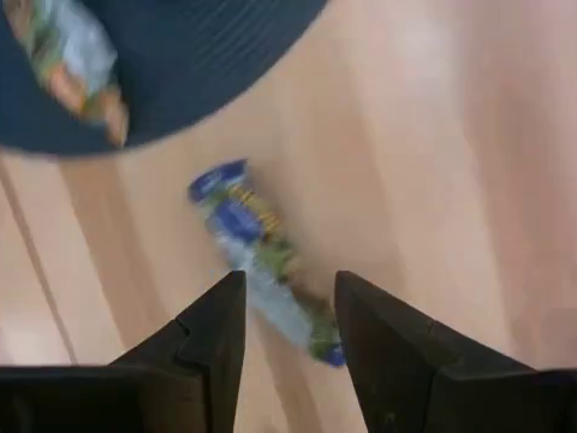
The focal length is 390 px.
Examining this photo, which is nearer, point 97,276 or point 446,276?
point 446,276

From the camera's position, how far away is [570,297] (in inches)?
8.06

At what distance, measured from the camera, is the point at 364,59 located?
0.634 ft

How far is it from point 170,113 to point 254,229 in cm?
7.8

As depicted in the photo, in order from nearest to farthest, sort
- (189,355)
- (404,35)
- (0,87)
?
(189,355), (404,35), (0,87)

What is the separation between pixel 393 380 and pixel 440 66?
0.163 meters

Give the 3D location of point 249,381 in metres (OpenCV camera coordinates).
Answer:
(-0.024, 0.100, 0.234)

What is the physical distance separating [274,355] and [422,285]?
0.302ft

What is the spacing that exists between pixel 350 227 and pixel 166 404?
0.580 ft

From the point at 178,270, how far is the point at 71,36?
13.5 cm

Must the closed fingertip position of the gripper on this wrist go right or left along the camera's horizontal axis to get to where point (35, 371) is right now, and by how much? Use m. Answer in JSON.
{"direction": "left", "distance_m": 0.024}

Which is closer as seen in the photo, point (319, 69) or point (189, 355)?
point (189, 355)

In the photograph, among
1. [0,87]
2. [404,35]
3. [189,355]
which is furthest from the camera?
[0,87]

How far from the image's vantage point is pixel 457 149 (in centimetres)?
19.7

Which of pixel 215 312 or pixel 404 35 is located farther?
pixel 404 35

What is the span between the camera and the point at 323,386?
229 millimetres

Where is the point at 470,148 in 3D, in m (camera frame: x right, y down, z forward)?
(0.087, -0.033, 0.196)

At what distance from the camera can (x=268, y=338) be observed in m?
0.228

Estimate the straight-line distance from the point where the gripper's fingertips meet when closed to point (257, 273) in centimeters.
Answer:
9.4

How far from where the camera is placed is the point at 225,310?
0.077m

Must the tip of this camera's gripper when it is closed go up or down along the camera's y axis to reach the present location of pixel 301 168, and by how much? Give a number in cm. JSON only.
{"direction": "up", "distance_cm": 4.4}

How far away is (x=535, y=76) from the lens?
0.187 m

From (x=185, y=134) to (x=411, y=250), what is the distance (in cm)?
13.5

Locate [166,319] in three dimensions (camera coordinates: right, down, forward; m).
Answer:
(-0.075, 0.063, 0.233)

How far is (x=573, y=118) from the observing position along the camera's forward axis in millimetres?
189

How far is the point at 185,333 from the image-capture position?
0.067 metres

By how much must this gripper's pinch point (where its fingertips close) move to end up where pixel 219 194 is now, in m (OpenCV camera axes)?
(-0.036, -0.030, 0.084)
